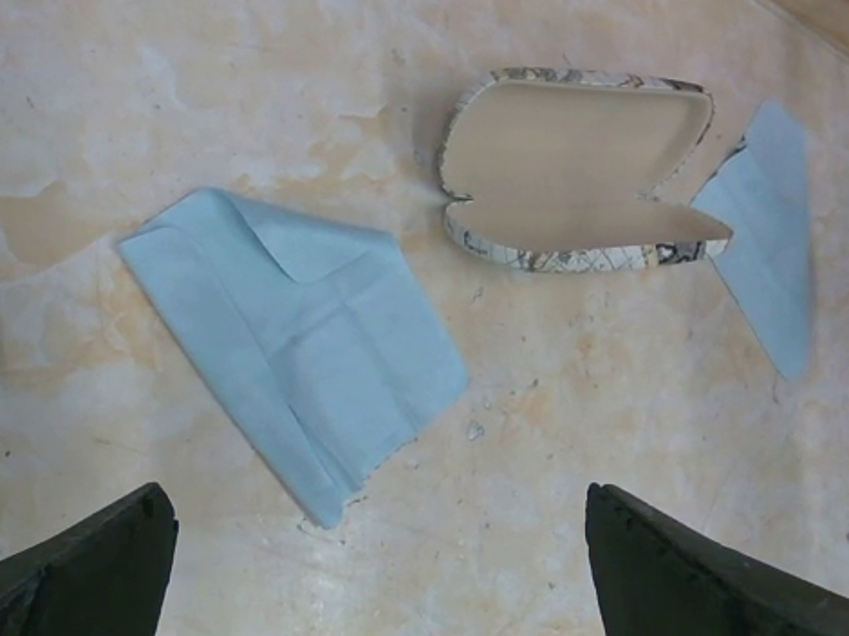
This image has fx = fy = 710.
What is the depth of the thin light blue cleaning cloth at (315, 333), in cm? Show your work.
Physical size ≈ 13.1 cm
Endpoints: (218, 189), (394, 449)
Size in the image = √((394 − 218)² + (449 − 189)²) = 314 px
Depth = focal length × physical size ÷ size in the image = 710 × 13.1 ÷ 314 = 29.6 cm
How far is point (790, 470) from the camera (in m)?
0.447
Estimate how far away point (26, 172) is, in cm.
25.0
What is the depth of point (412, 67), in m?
0.327
